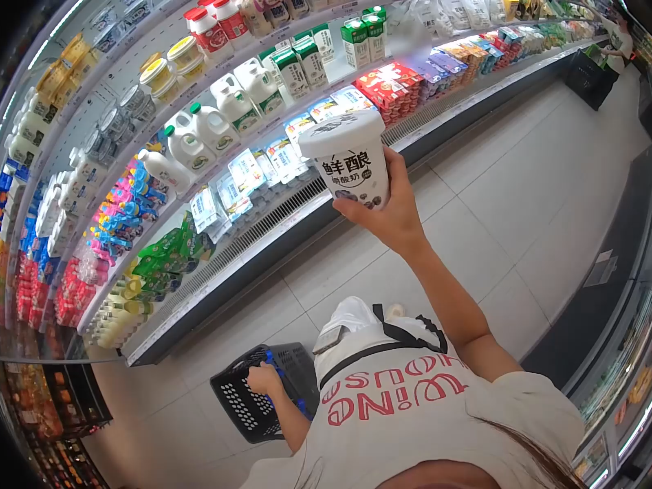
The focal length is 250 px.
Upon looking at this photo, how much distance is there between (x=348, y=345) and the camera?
1.600 feet

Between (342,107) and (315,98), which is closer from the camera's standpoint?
(315,98)

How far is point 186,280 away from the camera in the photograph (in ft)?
3.894

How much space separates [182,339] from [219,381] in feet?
2.227

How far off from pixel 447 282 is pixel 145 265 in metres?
1.370

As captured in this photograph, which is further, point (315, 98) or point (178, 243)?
point (178, 243)

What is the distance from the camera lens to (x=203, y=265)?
3.884 ft

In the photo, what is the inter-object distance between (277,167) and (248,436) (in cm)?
128.0

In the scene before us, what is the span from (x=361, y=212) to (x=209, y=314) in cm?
141.2

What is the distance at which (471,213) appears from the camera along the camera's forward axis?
4.749 feet

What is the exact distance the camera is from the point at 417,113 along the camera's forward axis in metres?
1.115

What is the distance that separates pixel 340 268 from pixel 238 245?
0.602 meters

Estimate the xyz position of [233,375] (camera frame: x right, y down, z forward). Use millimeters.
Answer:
(-491, 671, 1108)

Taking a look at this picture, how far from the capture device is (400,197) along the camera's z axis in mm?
275

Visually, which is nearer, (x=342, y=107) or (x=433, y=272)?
(x=433, y=272)

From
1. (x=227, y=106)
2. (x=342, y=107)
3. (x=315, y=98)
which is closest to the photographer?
(x=227, y=106)

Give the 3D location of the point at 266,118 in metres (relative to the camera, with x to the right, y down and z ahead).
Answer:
(-0.227, -0.465, 0.832)

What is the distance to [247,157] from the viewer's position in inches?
40.87

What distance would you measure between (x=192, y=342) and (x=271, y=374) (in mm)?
1280

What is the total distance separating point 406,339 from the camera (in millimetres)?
418

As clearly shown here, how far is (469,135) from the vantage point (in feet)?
4.356

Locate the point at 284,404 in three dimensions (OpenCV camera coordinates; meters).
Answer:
(-0.106, 0.377, 0.502)

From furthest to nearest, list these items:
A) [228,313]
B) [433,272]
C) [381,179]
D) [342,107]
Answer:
[228,313] > [342,107] > [433,272] > [381,179]
